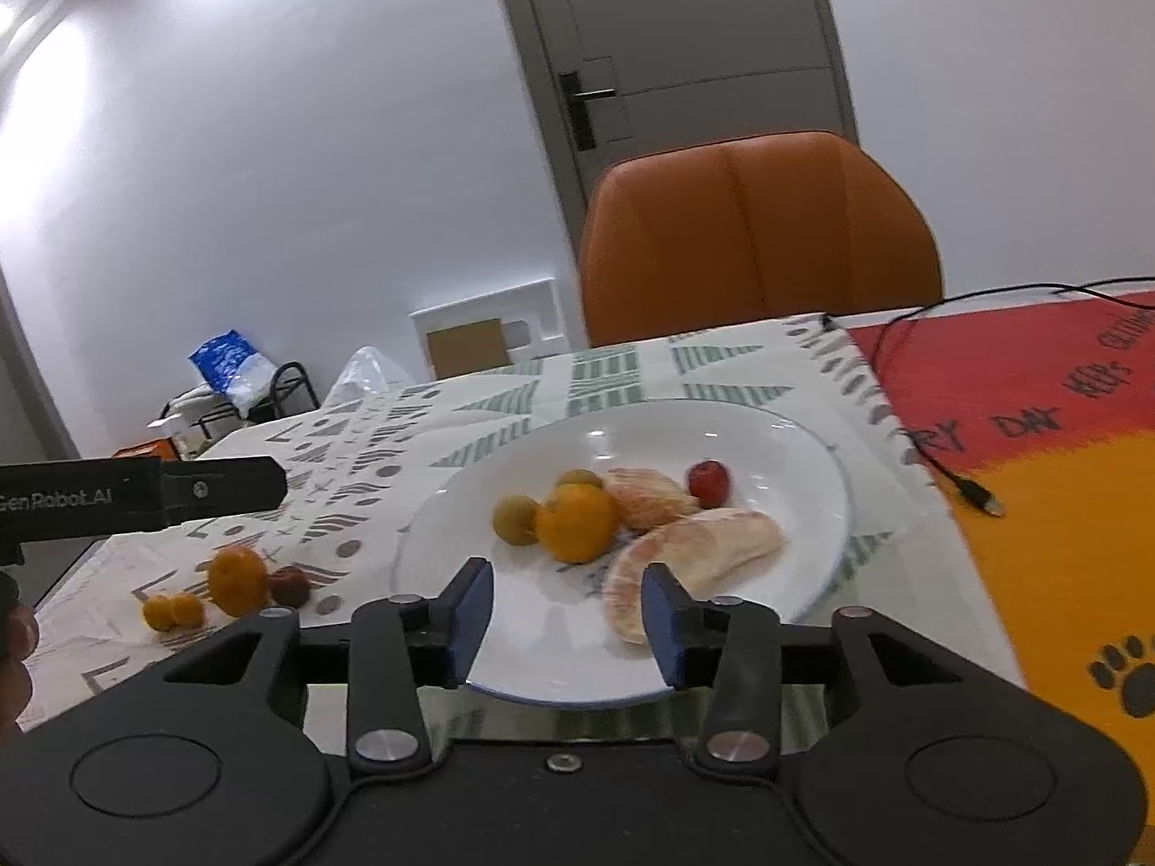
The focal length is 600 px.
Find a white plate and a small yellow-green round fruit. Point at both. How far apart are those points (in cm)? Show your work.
White plate: at (549, 648), depth ≈ 24.1 cm
Small yellow-green round fruit: at (517, 510), depth ≈ 30.3 cm
Difference across the image ≈ 5.4 cm
Depth difference = 30.3 - 24.1 = 6.2 cm
Distance = sqrt(difference across the image^2 + depth difference^2) = sqrt(5.4^2 + 6.2^2) = 8.2 cm
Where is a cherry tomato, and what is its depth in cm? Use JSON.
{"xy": [709, 477], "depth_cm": 29.0}
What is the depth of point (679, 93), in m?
1.432
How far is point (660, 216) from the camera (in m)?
0.716
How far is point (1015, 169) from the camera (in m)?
0.739
